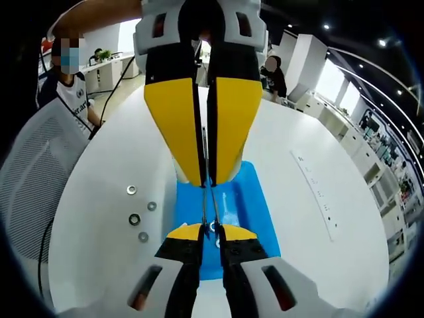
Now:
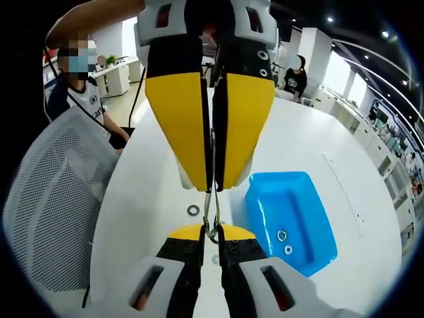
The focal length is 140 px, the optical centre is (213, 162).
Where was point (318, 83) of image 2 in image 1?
[307, 89]
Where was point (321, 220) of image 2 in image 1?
[262, 215]
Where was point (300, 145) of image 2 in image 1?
[263, 140]
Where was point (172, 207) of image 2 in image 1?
[116, 185]
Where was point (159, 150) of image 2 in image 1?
[119, 138]
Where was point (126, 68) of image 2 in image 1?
[119, 64]
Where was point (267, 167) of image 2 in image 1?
hidden
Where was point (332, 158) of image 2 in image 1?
[303, 156]
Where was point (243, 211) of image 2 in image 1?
[176, 196]
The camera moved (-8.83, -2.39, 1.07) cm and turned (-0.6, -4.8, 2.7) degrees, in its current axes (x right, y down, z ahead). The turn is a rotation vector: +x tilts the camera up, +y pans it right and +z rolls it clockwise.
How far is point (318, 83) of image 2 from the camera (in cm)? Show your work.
Match in image 1: (307, 89)
Lens distortion: too large to triangulate
Depth by eye ≈ 148.0 cm
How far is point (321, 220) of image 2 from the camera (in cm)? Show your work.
Match in image 1: (262, 215)
Lens distortion: too large to triangulate
Depth by eye ≈ 16.1 cm
